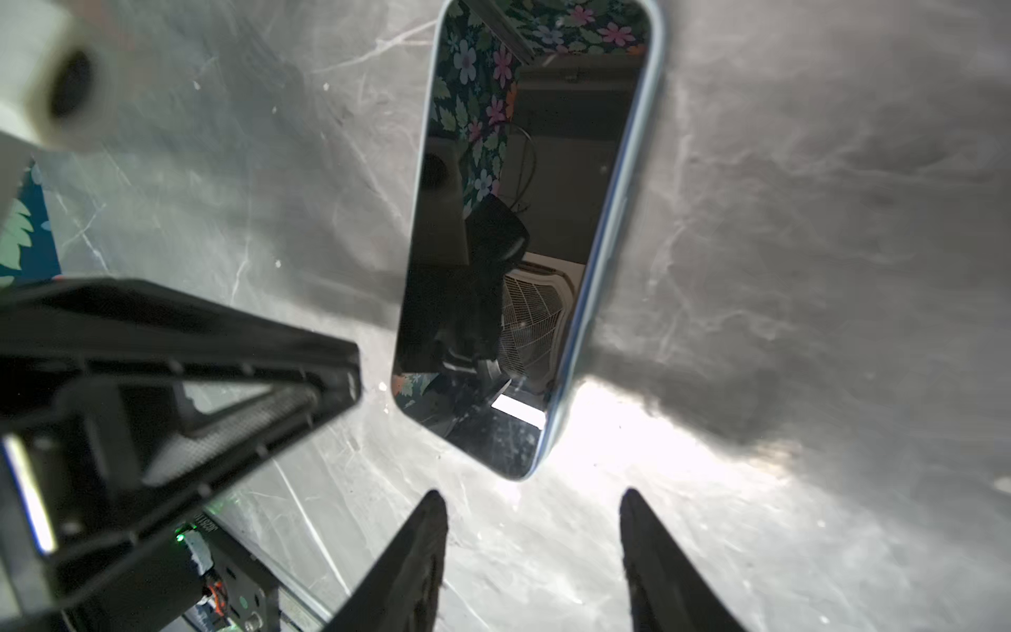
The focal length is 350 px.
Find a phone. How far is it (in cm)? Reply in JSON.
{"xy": [545, 71], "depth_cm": 11.4}
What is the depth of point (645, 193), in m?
0.109
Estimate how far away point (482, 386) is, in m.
0.142
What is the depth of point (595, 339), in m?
0.125
